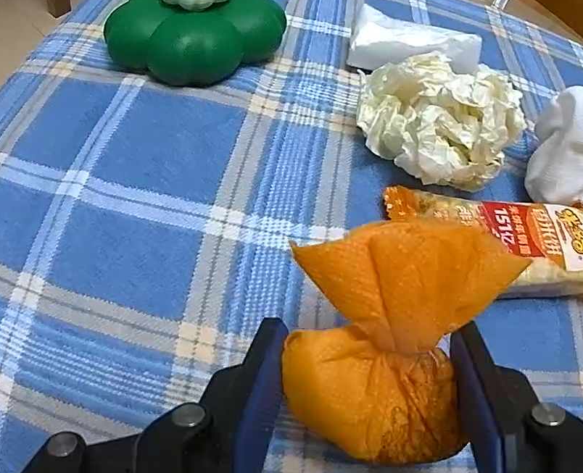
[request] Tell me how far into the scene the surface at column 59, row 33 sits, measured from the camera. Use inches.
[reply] Its depth is about 8.7 in.
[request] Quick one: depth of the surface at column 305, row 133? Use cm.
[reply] The surface at column 305, row 133 sits about 19.9 cm away.
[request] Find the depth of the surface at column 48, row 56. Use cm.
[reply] Close to 21.0 cm.
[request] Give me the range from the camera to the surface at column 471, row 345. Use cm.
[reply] The surface at column 471, row 345 sits about 9.6 cm away.
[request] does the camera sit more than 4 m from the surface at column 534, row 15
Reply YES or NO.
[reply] NO
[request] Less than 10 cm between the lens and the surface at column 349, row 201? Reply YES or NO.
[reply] NO
